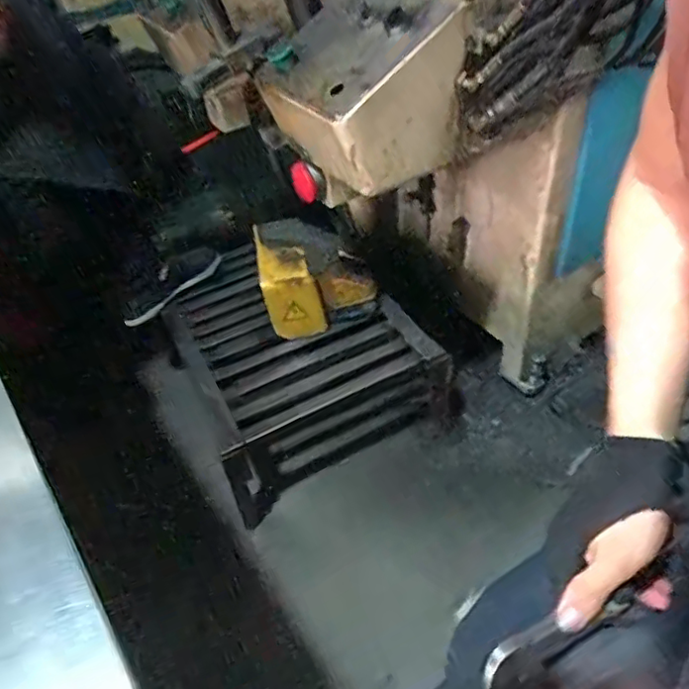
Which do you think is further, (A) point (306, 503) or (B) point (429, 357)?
(A) point (306, 503)

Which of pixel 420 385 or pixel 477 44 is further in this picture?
pixel 420 385

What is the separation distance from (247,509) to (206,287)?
49.9 cm

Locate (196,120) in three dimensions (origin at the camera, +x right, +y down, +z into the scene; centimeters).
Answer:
(-31.0, -47.0, 124.3)

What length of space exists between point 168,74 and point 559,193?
713mm

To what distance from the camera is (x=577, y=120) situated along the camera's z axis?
3.166ft

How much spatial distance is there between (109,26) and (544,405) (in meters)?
1.604

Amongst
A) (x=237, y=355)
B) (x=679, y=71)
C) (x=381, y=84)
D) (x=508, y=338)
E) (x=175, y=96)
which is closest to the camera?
(x=679, y=71)

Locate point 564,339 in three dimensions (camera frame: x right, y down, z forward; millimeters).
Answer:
(500, -12, 1346)

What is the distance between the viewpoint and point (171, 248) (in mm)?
1374

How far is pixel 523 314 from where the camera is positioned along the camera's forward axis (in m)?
1.277

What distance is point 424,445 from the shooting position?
53.34 inches

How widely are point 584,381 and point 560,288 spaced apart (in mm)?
280

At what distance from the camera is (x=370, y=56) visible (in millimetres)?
781

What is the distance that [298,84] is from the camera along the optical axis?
81.9 cm

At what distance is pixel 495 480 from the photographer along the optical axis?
54.50 inches

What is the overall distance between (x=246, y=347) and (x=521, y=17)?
0.782 m

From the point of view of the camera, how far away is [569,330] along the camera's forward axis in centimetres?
133.6

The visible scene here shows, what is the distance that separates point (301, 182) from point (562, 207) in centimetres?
48.3

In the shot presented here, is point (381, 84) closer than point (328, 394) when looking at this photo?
Yes

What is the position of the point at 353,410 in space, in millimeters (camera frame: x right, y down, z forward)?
(21, 146, 1316)

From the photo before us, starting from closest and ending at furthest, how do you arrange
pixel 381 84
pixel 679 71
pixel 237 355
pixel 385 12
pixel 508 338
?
pixel 679 71
pixel 381 84
pixel 385 12
pixel 237 355
pixel 508 338

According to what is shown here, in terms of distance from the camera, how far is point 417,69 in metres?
0.749
